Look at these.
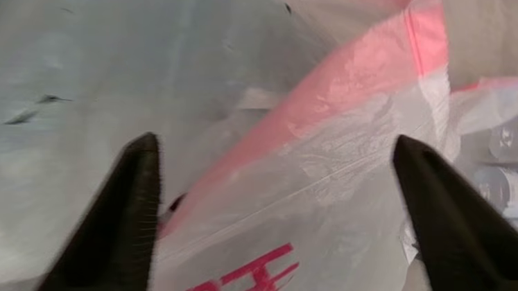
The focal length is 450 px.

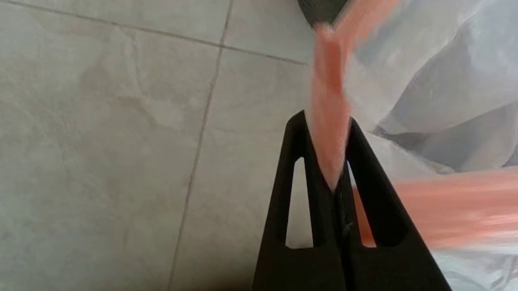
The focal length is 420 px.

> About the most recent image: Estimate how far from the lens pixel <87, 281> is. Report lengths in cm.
Around 57.8 cm
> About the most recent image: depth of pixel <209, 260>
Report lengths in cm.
Around 60.1 cm
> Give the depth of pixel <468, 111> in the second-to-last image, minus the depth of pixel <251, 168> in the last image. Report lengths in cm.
-7.8 cm
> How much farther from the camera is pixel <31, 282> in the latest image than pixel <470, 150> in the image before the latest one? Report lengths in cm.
9.1 cm
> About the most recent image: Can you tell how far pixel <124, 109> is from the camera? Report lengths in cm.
Around 47.1 cm
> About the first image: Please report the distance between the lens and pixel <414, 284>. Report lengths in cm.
Around 54.9 cm
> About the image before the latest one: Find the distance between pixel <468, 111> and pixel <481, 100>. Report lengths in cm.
Around 1.7 cm
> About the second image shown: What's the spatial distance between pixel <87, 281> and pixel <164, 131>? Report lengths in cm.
Around 24.8 cm
